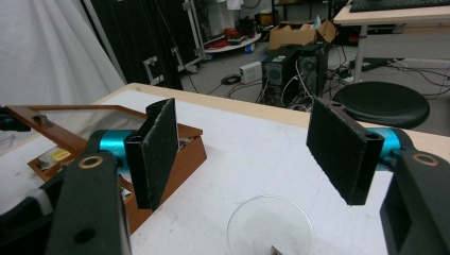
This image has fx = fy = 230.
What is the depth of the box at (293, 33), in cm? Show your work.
Actual size ≈ 70.0 cm
Edges: (269, 36), (335, 28)
Apparent size = √((335 − 269)² + (36 − 28)²) = 66 px
Depth = focal length × actual size ÷ apparent size = 230 × 70.0 ÷ 66 = 243.9 cm
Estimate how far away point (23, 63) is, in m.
1.500
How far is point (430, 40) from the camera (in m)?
1.347
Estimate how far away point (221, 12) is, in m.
2.943
